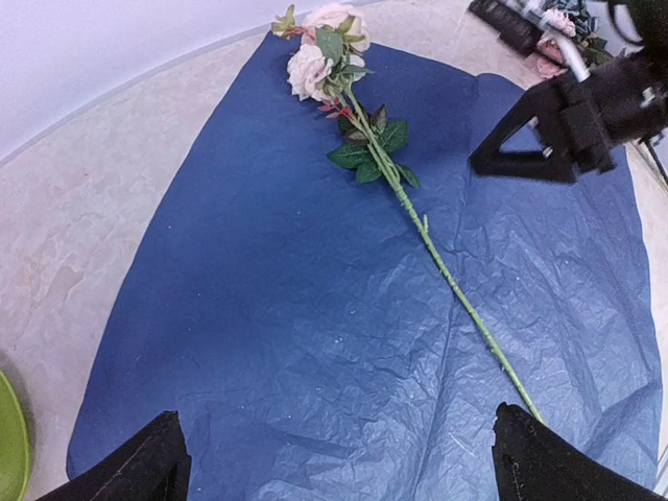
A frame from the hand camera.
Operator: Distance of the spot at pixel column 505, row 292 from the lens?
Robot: 300 millimeters
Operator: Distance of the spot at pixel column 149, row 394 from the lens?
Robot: 238 millimeters
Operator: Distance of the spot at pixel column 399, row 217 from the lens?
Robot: 317 millimeters
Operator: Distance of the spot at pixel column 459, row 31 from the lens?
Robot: 466 millimeters
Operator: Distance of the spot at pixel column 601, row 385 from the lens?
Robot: 271 millimeters
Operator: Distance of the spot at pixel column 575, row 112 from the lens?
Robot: 176 millimeters
